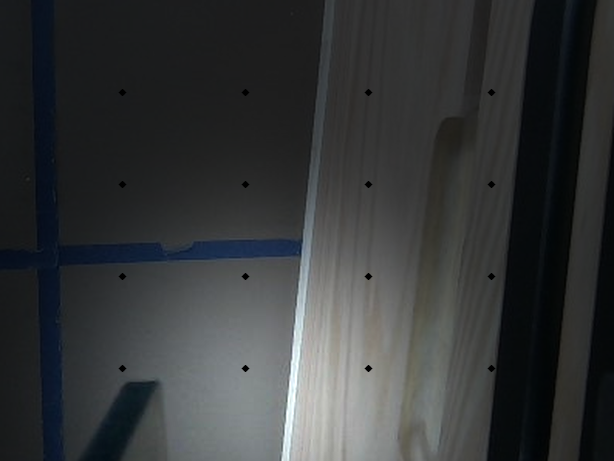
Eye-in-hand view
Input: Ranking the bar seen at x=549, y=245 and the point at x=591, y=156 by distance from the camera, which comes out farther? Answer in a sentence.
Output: Out of the bar seen at x=549, y=245 and the point at x=591, y=156, the one further from the camera is the point at x=591, y=156.
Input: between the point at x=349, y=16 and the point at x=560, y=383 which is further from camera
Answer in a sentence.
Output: Of the two, the point at x=349, y=16 and the point at x=560, y=383, the farther is the point at x=349, y=16.
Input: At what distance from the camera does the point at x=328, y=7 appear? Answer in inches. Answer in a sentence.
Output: From the lens, the point at x=328, y=7 is about 14.6 inches away.
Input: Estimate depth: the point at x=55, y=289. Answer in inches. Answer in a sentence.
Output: In camera coordinates, the point at x=55, y=289 has a depth of 14.1 inches.
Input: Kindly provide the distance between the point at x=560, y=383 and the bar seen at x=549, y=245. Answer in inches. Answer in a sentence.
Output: The distance from the point at x=560, y=383 to the bar seen at x=549, y=245 is 2.0 inches.
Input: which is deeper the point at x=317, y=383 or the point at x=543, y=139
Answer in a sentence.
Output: Ranking the point at x=317, y=383 and the point at x=543, y=139 by depth, the farther comes out as the point at x=317, y=383.
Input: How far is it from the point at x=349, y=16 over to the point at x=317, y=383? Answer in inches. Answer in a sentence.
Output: Between the point at x=349, y=16 and the point at x=317, y=383, the distance is 6.9 inches.
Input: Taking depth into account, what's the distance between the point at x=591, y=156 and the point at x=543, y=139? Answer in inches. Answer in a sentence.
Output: The distance separating the point at x=591, y=156 and the point at x=543, y=139 is roughly 1.4 inches.
